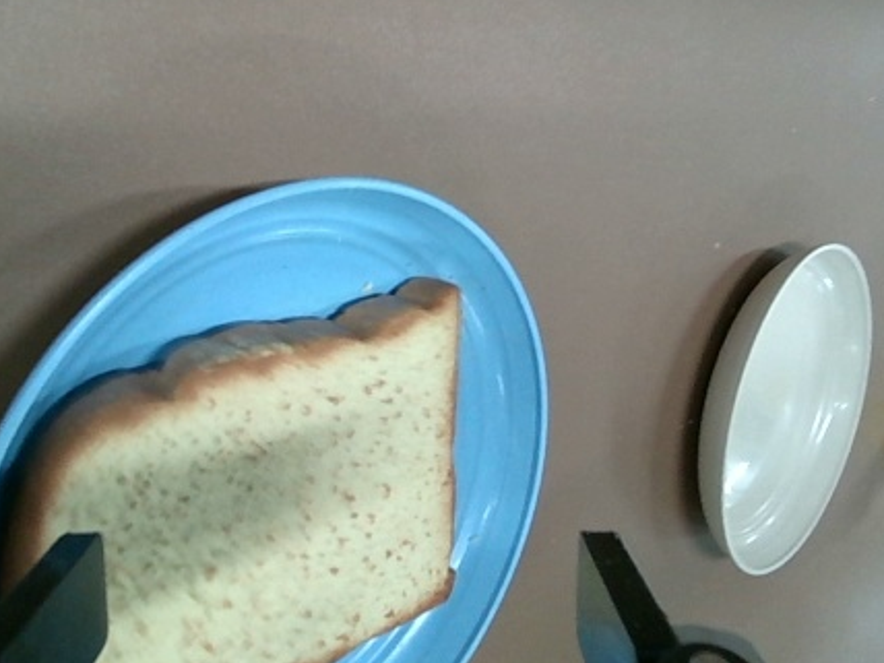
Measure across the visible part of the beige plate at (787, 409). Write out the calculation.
True span ≈ 19.4 cm
Edges: (736, 566), (830, 245)
Apparent span = √((830 − 736)² + (566 − 245)²) = 334 px
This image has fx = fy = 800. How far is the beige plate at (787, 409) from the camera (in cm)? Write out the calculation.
Distance = focal length × true span / apparent span = 800 × 19.4 / 334 = 46.5 cm
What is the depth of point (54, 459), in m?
0.180
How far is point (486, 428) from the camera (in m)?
0.292
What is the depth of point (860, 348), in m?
0.527
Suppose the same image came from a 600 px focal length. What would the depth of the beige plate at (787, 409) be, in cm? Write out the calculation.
Distance = focal length × true span / apparent span = 600 × 19.4 / 334 = 34.9 cm
